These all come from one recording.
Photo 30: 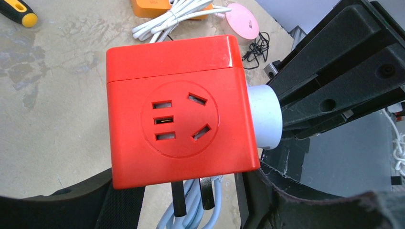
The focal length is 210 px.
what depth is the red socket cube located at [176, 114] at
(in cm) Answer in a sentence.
The distance between the camera and the red socket cube located at [176, 114] comes out to 7.9 cm.
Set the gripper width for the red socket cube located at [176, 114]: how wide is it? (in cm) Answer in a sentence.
From the image, the width of the red socket cube located at [176, 114] is estimated at 5.6 cm.
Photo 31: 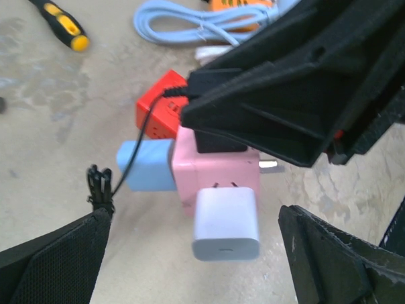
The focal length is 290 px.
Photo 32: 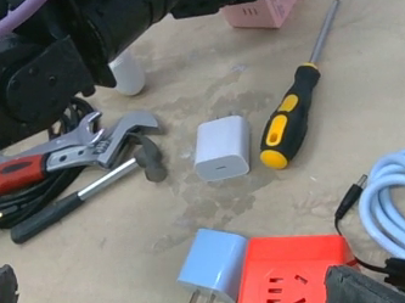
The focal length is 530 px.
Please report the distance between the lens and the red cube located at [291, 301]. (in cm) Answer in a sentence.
The red cube located at [291, 301] appears at a camera distance of 28.4 cm.
